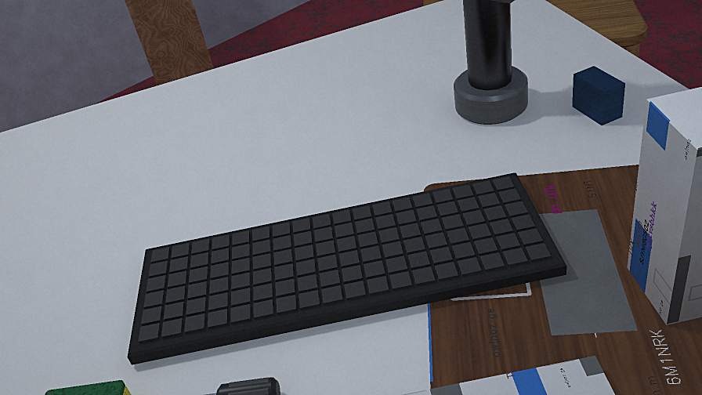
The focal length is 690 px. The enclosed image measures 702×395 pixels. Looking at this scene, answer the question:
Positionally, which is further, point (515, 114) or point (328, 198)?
point (515, 114)

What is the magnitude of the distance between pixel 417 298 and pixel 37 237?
0.418 metres

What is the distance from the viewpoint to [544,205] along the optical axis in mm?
629

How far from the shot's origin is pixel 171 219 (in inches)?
27.80

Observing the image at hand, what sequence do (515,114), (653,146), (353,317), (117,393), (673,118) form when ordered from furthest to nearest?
(515,114) → (353,317) → (117,393) → (653,146) → (673,118)

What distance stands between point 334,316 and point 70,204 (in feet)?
1.217

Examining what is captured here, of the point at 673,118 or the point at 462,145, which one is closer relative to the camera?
the point at 673,118

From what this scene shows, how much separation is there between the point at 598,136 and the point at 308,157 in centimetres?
30.2

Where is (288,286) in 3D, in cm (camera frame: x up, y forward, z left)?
(-7.4, 57.7, 5.2)

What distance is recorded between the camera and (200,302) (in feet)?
1.902

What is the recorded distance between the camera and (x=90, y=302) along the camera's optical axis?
0.629 m

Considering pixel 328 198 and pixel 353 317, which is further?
pixel 328 198

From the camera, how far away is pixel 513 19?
0.932 m

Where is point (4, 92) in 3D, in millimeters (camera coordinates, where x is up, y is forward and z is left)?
(346, 2284, 1145)

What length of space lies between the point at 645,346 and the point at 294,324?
0.263m

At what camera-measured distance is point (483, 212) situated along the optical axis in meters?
0.614

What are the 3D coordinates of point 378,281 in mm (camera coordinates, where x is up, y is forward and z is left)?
(-69, 564, -23)

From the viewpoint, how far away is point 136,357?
554 mm

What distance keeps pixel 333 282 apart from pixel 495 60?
0.302m

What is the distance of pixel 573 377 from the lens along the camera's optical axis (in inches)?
18.56

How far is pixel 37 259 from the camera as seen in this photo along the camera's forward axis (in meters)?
0.692

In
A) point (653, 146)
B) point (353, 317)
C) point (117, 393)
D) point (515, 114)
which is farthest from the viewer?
point (515, 114)

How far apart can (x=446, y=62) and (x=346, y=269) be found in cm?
38.9
